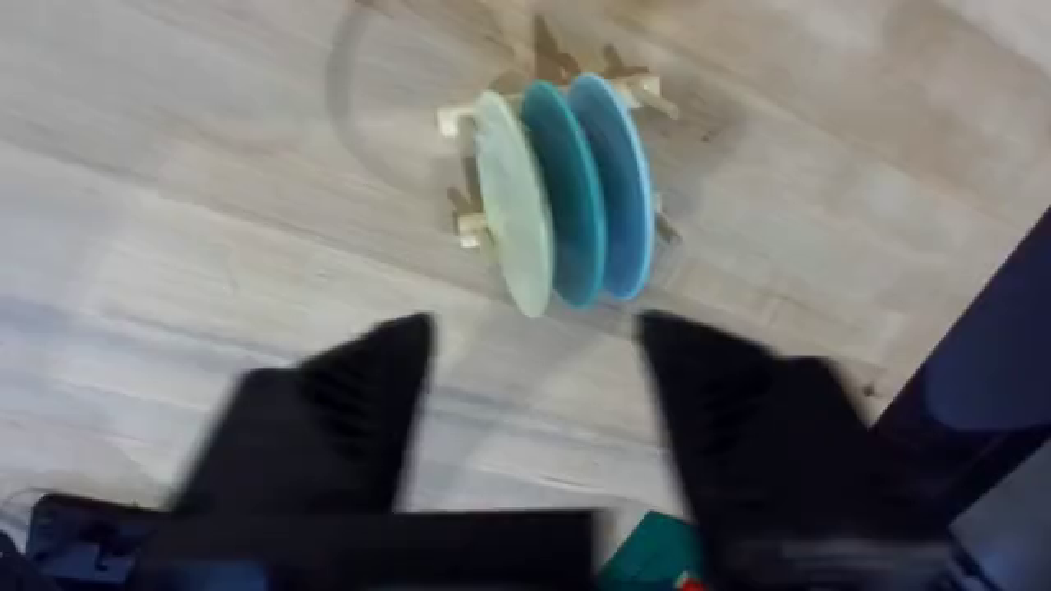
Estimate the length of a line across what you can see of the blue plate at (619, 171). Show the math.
Actual size ≈ 10.3 cm
Edge pixels: (596, 76), (638, 292)
Size in the image = √((638 - 596)² + (292 - 76)²) = 220 px
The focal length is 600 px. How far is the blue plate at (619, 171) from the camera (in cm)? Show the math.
Depth = focal length · actual size / size in the image = 600 · 10.3 / 220 = 28.1 cm
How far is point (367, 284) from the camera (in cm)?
38.0
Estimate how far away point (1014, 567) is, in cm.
182.6
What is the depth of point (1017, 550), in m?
1.844
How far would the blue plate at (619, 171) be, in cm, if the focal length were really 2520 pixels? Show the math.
Depth = focal length · actual size / size in the image = 2520 · 10.3 / 220 = 118.0 cm
